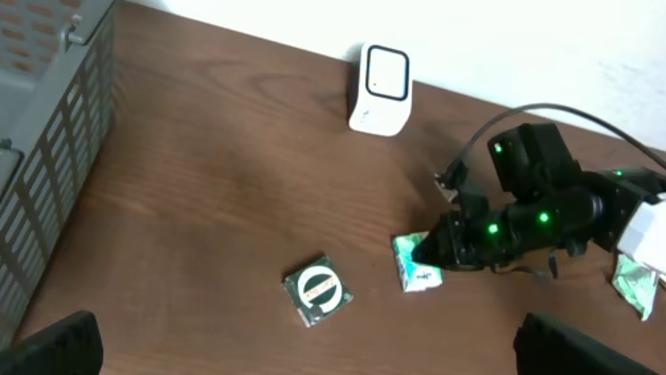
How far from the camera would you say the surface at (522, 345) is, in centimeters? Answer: about 9.5 centimeters
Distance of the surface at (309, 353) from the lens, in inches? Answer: about 19.9 inches
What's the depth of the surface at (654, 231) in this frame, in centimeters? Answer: about 35.2 centimeters
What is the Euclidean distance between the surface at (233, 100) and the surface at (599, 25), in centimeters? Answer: about 58.2 centimeters
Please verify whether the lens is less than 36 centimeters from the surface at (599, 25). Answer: no
